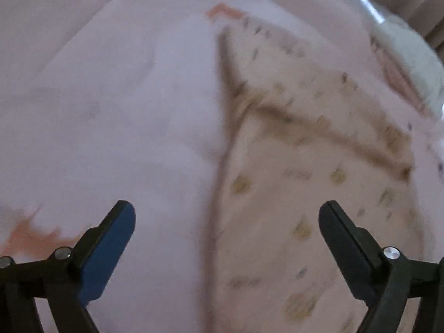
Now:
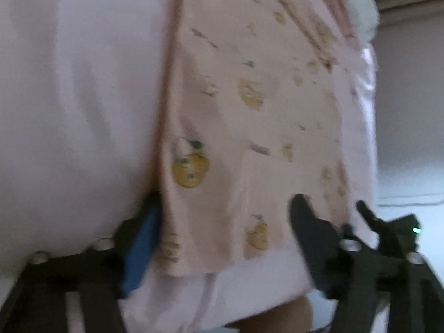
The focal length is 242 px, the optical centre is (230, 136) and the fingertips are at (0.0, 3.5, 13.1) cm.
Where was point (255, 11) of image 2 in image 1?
[307, 195]
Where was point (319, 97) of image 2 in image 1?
[396, 228]
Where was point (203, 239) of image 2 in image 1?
out of view
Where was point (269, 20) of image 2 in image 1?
[327, 189]
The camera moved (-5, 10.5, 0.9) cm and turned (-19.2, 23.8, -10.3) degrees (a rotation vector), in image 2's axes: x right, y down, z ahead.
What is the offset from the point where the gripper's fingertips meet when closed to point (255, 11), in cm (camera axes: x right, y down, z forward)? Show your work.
In image 1: (307, 195)
Lens distortion: too large to triangulate
Depth by eye ~ 21.3 cm
Right of the camera ~ 2.4 cm
Down from the camera ~ -12.2 cm
Offset = (right, down, depth) - fingertips = (2.4, -12.2, 21.3) - (0.0, 3.5, 13.1) = (2.4, -15.7, 8.2) cm
Between the fingers? no
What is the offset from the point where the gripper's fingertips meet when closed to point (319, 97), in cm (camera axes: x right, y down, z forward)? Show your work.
In image 1: (396, 228)
Lens distortion: too large to triangulate
Depth by eye ~ 32.3 cm
Right of the camera ~ 12.5 cm
Down from the camera ~ -5.5 cm
Offset = (right, down, depth) - fingertips = (12.5, -5.5, 32.3) - (0.0, 3.5, 13.1) = (12.5, -9.0, 19.2) cm
Between the fingers? no
